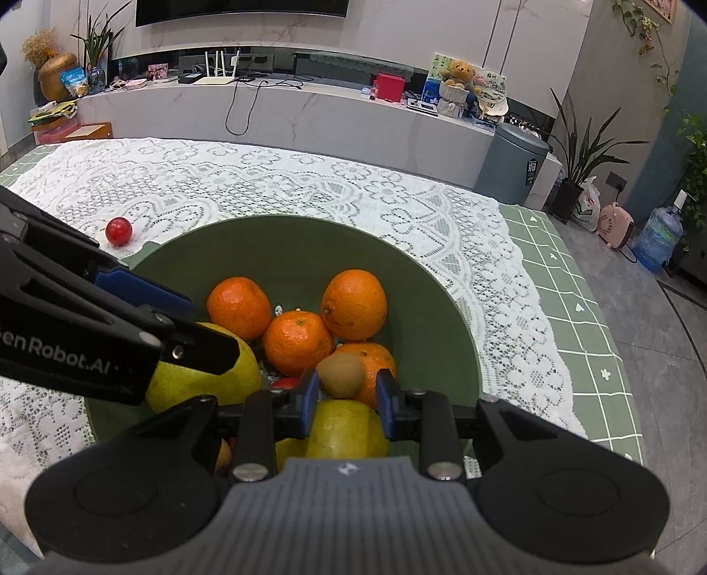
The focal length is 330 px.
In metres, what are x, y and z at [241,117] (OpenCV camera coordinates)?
(-0.519, -0.873, 1.379)

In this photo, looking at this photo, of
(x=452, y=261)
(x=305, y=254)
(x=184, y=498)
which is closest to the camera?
(x=184, y=498)

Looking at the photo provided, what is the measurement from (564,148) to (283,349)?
74.89 inches

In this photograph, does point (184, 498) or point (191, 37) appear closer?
point (184, 498)

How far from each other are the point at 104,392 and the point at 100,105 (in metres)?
2.205

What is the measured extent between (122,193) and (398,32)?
60.31 inches

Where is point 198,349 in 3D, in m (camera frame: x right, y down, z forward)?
(-0.057, 0.020, 0.117)

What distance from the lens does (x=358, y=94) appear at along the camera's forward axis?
53.75 inches

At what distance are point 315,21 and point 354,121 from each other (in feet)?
2.014

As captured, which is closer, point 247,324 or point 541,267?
point 247,324

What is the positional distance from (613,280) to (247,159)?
1675 millimetres

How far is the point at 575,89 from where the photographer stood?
1194 mm

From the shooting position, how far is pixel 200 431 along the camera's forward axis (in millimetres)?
70

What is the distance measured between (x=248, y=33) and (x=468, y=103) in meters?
1.193

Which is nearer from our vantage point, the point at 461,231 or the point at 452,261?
the point at 452,261

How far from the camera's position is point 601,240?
1.524 meters

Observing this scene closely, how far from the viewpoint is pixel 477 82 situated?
1293 mm

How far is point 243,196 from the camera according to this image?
14.89 inches

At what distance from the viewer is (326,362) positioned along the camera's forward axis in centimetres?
15.2

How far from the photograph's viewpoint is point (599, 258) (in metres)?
1.364

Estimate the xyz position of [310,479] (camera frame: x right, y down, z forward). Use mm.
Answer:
(-7, 32, 52)

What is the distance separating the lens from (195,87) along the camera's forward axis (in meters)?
1.267

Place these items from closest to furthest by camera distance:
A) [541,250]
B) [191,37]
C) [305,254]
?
[305,254], [541,250], [191,37]
